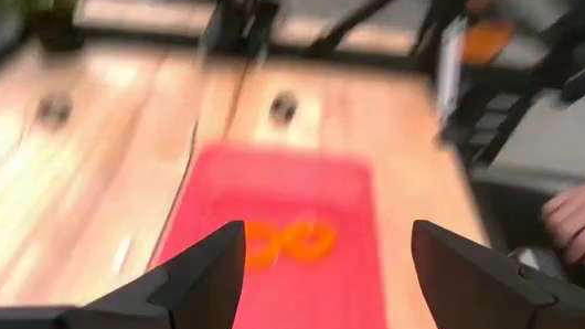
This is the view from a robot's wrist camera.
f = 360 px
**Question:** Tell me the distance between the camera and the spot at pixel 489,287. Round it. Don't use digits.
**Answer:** Seven centimetres.

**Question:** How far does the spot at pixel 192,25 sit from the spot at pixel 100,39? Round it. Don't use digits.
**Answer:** Eighteen centimetres.

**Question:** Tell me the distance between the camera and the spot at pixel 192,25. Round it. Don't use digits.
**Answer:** Seventy-five centimetres.

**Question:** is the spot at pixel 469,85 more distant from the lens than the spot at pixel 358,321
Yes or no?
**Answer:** Yes.

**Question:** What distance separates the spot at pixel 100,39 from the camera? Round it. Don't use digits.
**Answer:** Seventy centimetres.

